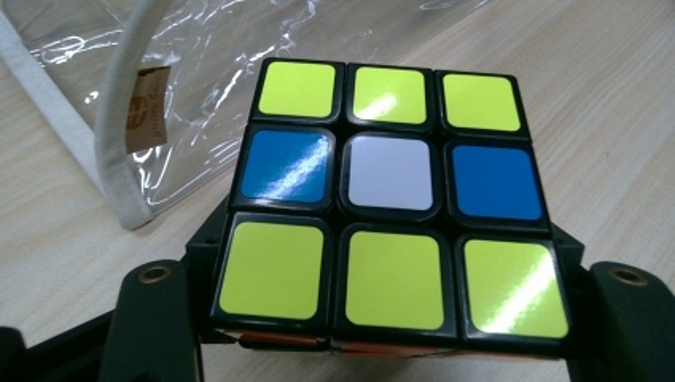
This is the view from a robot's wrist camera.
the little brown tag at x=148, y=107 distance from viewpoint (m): 0.123
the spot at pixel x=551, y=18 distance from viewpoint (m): 0.201
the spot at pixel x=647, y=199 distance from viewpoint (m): 0.148
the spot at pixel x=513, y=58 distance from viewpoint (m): 0.184
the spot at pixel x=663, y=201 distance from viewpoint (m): 0.148
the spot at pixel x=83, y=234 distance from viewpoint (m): 0.130
